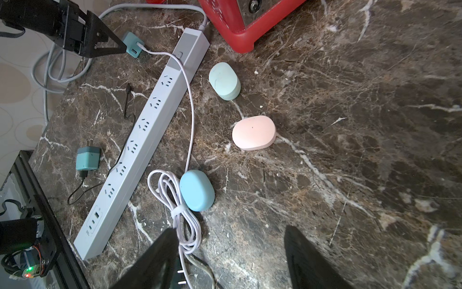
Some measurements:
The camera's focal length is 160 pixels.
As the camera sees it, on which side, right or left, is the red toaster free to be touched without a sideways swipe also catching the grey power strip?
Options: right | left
right
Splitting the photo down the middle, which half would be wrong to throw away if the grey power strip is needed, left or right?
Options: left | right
left
